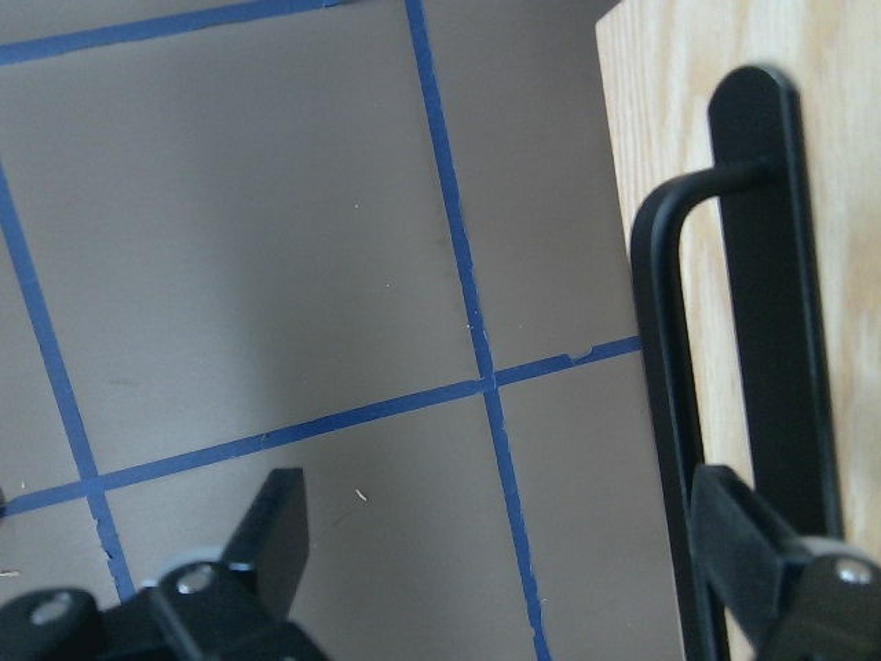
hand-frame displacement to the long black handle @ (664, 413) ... 4.5 cm to the right, 1.3 cm up, 1.6 cm forward.
